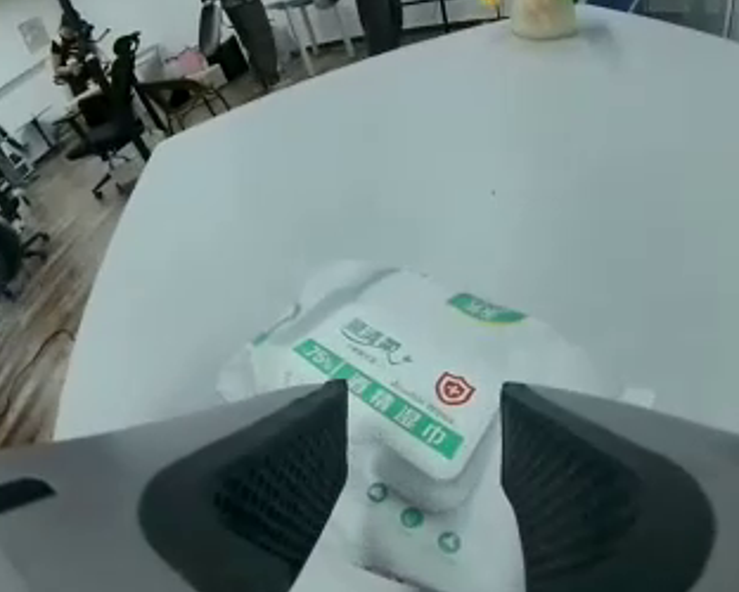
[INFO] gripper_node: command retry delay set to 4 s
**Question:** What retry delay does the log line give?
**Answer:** The log line gives a retry delay of 4 s.

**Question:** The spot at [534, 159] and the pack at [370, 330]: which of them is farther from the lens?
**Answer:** The spot at [534, 159].

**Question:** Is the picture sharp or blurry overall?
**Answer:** Blurry

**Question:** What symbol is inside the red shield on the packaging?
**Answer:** A cross

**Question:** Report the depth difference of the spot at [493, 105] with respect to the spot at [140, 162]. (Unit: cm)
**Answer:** -152.8 centimeters.

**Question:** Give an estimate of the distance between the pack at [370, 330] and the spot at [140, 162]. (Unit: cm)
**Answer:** 231.2 centimeters.

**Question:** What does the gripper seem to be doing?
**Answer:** Picking up a wipes packet

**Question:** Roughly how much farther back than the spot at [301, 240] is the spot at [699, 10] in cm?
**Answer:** 52.0 centimeters.

